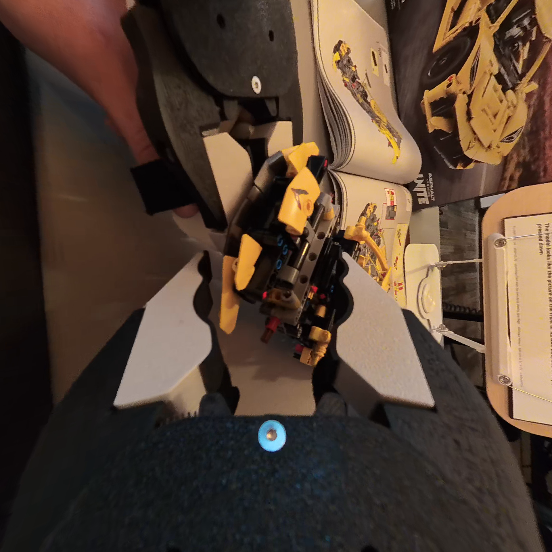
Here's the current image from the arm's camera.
Please tell me the depth of the spot at pixel (110,342) as seen from the camera. Tell me briefly.
Roughly 7.5 cm from the viewpoint.
Can you estimate how far the spot at pixel (486,330) is from the spot at pixel (254,210)? Tell me briefly.
41.4 cm
What's the z-distance of the spot at pixel (504,64) from the camera? Answer in a sentence.
It's about 32.1 cm away.
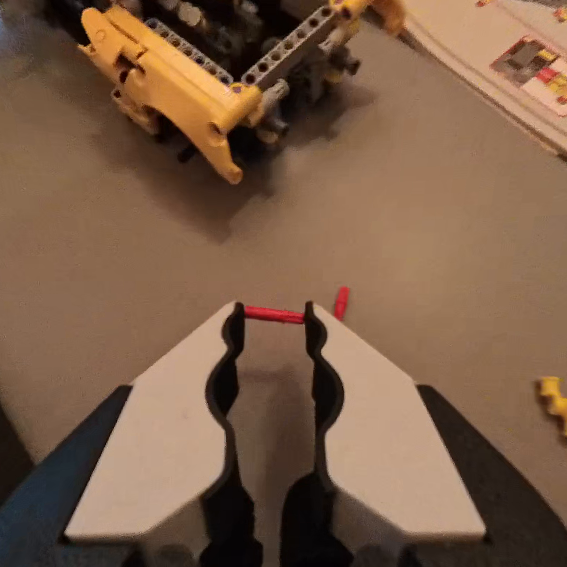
Please tell me the depth of the spot at pixel (451,91) as seen from the camera. Tell me briefly.
Roughly 23.6 cm from the viewpoint.
Can you estimate how far the spot at pixel (451,91) is from the spot at pixel (341,559)? Tell me briefly.
24.4 cm
What's the z-distance of the spot at pixel (79,283) from the camera? Answer in a sentence.
It's about 20.0 cm away.
